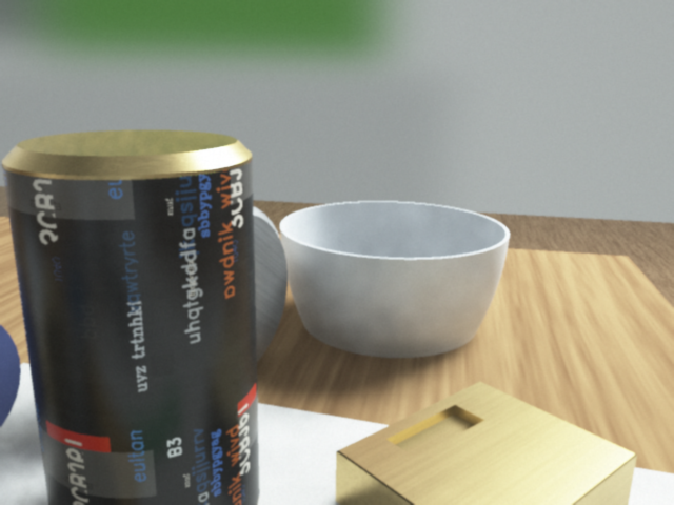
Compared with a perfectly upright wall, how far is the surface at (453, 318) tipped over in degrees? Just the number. 15
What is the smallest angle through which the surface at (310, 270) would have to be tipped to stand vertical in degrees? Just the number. 6
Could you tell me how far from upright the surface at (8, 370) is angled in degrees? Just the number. 0
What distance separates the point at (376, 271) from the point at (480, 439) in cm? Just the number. 10.2
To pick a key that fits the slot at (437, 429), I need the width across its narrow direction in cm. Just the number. 1.4
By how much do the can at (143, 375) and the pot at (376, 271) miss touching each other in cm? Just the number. 9.3
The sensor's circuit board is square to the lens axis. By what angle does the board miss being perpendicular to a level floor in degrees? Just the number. 17
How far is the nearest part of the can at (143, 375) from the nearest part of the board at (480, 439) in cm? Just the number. 2.5
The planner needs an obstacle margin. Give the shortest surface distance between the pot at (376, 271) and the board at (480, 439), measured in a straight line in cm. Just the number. 5.6
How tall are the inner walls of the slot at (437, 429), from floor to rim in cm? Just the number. 0.4
